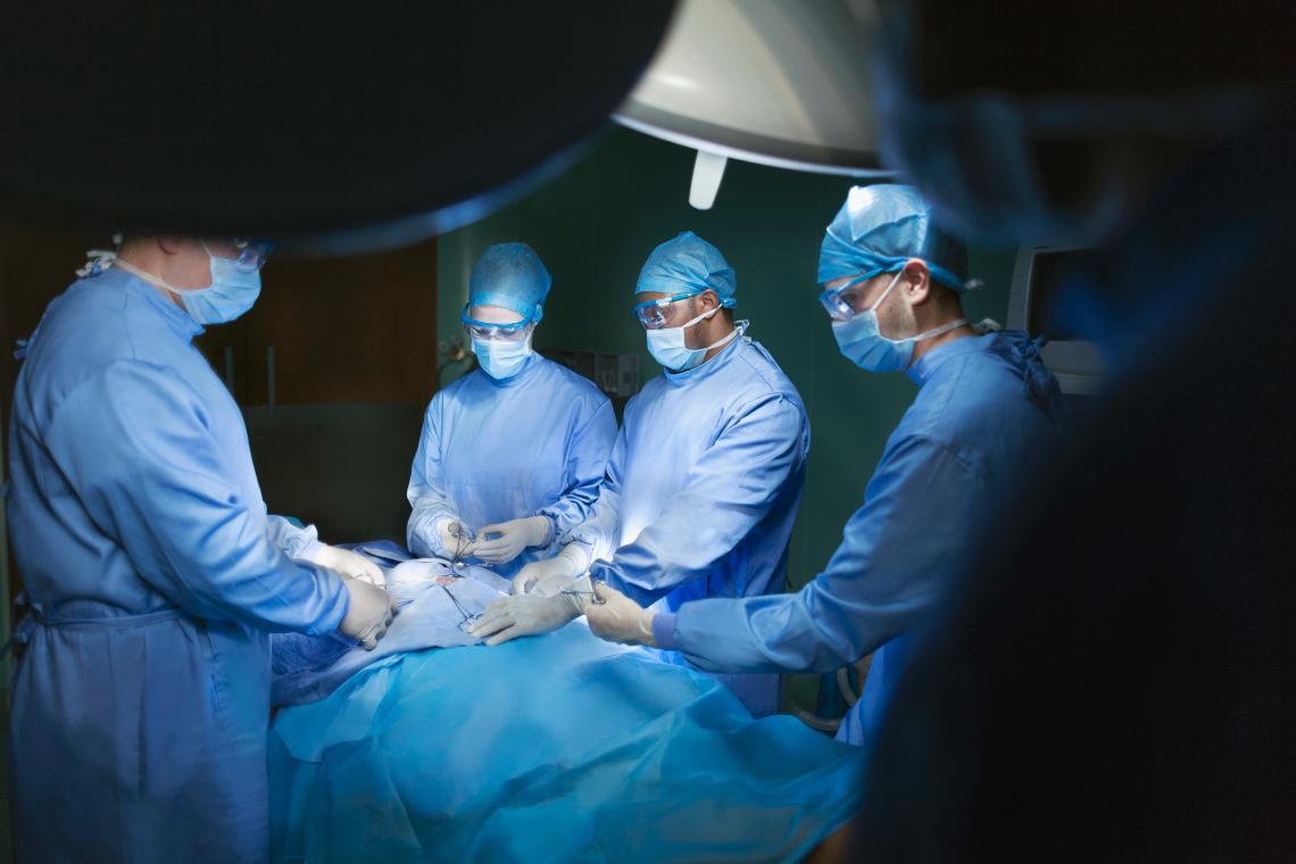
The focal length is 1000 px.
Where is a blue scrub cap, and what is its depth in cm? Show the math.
Location: (889, 238)
Endpoints: (829, 226), (965, 250)
Apparent size = sqrt((965 - 829)^2 + (250 - 226)^2) = 138 px
True size ≈ 22.5 cm
Distance = focal length * true size / apparent size = 1000 * 22.5 / 138 = 163.0 cm
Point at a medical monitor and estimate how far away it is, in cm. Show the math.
Location: (1040, 318)
Endpoints: (1027, 247), (1082, 396)
Apparent size = sqrt((1082 - 1027)^2 + (396 - 247)^2) = 159 px
True size ≈ 28.2 cm
Distance = focal length * true size / apparent size = 1000 * 28.2 / 159 = 177.4 cm
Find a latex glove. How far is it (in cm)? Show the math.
Location: (524, 616)
Endpoints: (468, 630), (581, 604)
Apparent size = sqrt((581 - 468)^2 + (630 - 604)^2) = 116 px
True size ≈ 21.8 cm
Distance = focal length * true size / apparent size = 1000 * 21.8 / 116 = 187.9 cm
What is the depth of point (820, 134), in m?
0.836
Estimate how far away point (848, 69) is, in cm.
82.5
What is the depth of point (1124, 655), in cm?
52.5
